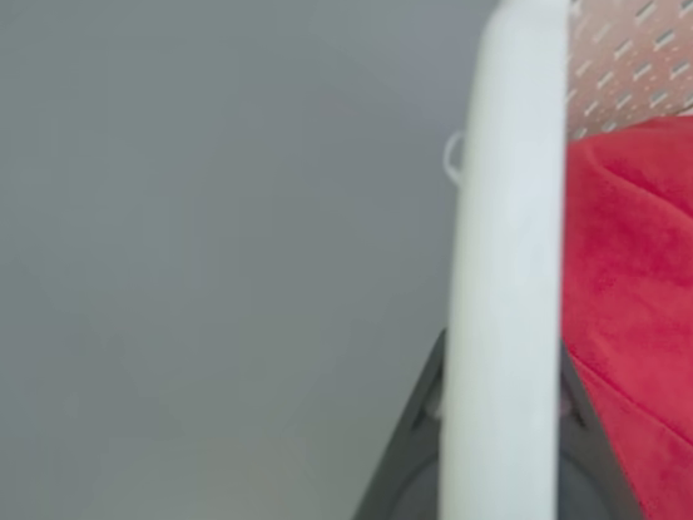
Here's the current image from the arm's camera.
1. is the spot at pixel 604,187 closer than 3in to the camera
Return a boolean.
false
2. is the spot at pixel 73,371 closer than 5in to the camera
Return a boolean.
false
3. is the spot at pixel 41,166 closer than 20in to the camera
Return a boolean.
true
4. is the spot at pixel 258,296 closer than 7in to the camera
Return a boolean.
false
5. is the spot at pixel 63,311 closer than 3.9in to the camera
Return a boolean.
false
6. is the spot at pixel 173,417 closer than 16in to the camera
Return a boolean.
true
